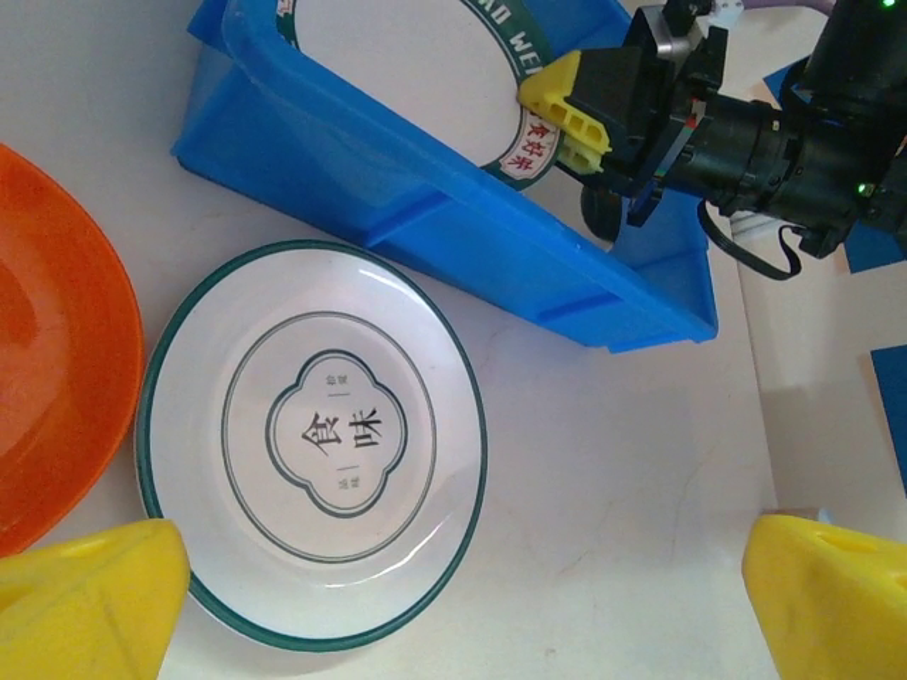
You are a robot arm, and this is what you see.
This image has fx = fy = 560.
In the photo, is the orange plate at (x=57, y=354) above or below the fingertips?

above

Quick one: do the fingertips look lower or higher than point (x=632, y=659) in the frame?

higher

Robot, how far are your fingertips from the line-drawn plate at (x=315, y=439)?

17.2cm

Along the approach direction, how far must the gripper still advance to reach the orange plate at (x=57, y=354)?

9.6cm

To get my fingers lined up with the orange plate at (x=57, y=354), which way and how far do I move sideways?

left 13.7cm

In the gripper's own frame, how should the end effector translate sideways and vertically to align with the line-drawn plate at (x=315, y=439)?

left 6.6cm, down 7.9cm

